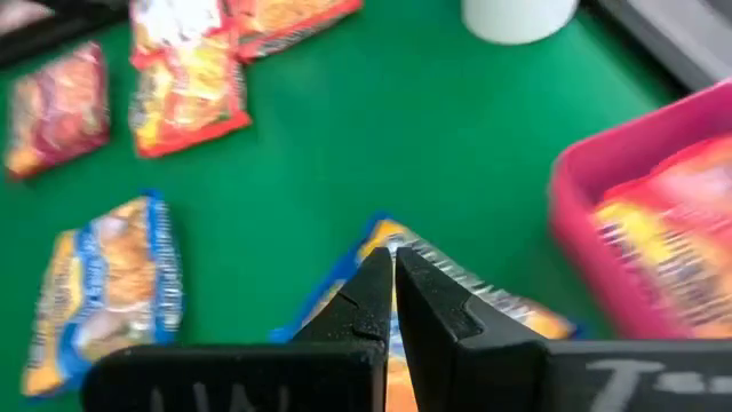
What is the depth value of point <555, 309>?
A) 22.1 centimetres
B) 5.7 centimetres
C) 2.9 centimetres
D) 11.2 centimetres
A) 22.1 centimetres

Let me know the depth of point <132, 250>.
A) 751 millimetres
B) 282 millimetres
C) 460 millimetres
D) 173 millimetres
B) 282 millimetres

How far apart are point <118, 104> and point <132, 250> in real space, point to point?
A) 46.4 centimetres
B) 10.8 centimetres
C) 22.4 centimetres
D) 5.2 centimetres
C) 22.4 centimetres

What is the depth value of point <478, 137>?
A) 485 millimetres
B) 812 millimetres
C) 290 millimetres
C) 290 millimetres

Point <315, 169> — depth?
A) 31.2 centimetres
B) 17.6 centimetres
A) 31.2 centimetres

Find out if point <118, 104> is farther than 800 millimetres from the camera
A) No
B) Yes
A) No

